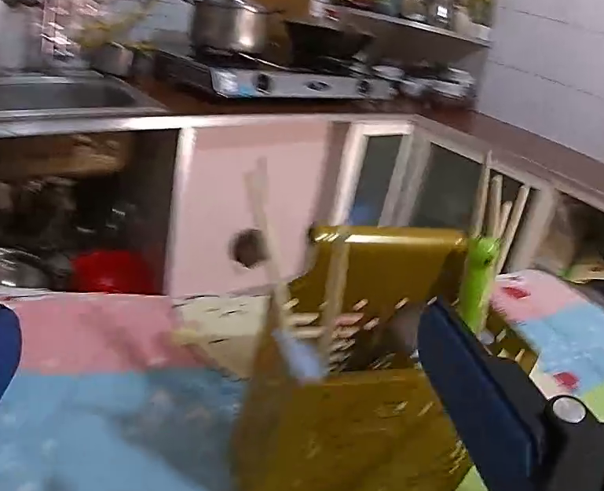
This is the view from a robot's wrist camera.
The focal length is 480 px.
Q1. Which object, the spot at column 378, row 412 or the spot at column 593, row 181, has more distance to the camera? Tell me briefly.
A1. the spot at column 593, row 181

Q2. Which object, the spot at column 345, row 308 or the spot at column 194, row 32, has more distance to the camera? Tell me briefly.
A2. the spot at column 194, row 32

Q3. Which object, the spot at column 315, row 423 or the spot at column 225, row 34, has more distance to the camera? Tell me briefly.
A3. the spot at column 225, row 34

Q4. Give me the direct distance from the spot at column 225, row 34 to the spot at column 315, row 423. Use m. Round it. Tell me briefly.
A4. Approximately 1.2 meters.

